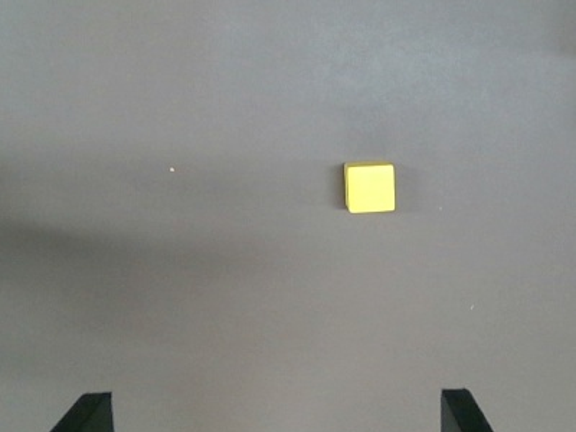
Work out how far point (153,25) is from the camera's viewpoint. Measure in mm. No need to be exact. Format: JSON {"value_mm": 602}
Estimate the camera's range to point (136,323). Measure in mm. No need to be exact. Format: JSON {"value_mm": 673}
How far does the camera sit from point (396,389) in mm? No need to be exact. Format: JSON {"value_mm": 685}
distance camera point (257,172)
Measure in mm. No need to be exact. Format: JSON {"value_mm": 633}
